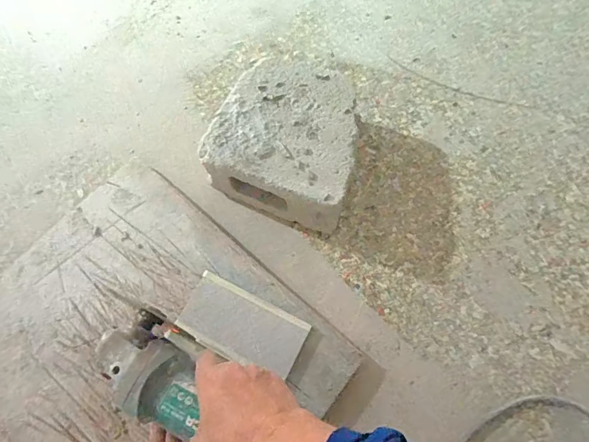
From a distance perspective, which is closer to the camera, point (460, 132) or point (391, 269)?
point (391, 269)

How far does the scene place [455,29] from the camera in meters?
0.685

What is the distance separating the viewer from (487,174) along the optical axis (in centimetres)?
58.9

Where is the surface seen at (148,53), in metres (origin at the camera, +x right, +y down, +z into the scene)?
(-0.245, -0.282, 0.665)

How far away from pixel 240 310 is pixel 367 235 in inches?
7.96

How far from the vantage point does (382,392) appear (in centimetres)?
47.9

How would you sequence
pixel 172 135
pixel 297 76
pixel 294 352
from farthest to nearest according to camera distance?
pixel 172 135, pixel 297 76, pixel 294 352

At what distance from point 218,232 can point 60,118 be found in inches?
13.00

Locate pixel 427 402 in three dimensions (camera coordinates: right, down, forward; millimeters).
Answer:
(159, 217, 474)

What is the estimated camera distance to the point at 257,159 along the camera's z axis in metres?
0.485

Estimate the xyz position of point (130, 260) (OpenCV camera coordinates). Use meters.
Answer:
(-0.215, 0.052, 0.519)

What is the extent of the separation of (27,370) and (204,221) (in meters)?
0.272

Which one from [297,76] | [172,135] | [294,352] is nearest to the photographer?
[294,352]

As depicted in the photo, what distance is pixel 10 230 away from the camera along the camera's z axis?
548 millimetres

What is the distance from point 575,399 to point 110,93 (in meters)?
0.780

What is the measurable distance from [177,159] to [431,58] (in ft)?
1.470

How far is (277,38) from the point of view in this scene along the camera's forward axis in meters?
0.676

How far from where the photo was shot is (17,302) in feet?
1.629

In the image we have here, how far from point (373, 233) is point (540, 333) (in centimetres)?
24.6

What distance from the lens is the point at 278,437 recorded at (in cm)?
30.5

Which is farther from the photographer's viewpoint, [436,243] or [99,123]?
[99,123]

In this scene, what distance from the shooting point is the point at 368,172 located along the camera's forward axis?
1.922ft

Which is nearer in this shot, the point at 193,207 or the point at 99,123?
the point at 193,207
